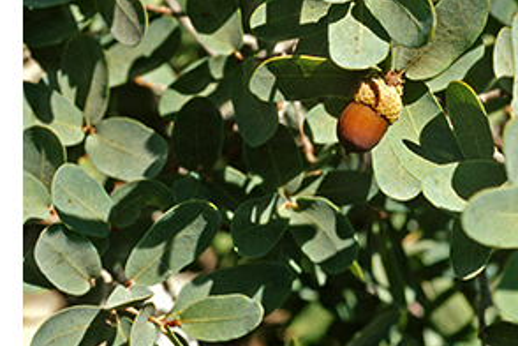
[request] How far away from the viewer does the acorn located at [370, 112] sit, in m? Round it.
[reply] About 0.26 metres.
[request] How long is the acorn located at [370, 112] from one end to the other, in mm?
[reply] 19 millimetres.
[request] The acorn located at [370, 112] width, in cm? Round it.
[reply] Roughly 1 centimetre.
